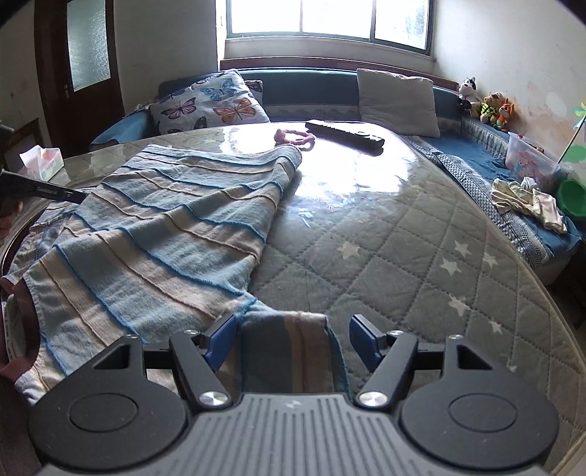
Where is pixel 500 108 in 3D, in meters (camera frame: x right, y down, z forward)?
(1.521, -1.069, 1.337)

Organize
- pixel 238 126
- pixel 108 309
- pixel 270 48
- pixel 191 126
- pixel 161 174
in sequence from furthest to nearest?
pixel 270 48, pixel 191 126, pixel 238 126, pixel 161 174, pixel 108 309

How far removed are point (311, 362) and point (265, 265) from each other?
0.102 m

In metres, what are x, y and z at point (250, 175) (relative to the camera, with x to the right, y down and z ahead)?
(-0.057, -0.105, 0.350)

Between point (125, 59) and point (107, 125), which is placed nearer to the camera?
point (125, 59)

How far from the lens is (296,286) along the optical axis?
0.711 feet

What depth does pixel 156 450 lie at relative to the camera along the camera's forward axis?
0.036 m

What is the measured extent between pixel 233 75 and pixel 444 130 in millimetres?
1590

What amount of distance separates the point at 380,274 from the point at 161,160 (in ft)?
1.239

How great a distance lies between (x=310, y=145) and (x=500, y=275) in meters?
0.366

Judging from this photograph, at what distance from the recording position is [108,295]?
192 mm

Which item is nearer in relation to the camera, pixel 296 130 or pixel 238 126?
pixel 296 130

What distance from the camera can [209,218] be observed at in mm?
274

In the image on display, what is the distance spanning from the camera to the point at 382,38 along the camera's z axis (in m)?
1.990

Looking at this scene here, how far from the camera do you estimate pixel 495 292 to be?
0.209 meters

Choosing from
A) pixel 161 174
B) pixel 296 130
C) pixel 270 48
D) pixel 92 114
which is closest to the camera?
pixel 161 174

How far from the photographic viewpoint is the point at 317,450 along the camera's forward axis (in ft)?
0.133

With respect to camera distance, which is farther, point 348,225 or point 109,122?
point 109,122

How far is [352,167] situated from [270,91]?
1548 mm

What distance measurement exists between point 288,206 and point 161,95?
1.817 meters

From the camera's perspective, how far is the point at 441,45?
6.006 feet

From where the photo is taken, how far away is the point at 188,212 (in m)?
0.271

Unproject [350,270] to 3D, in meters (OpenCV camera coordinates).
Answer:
(0.049, 0.014, 0.232)
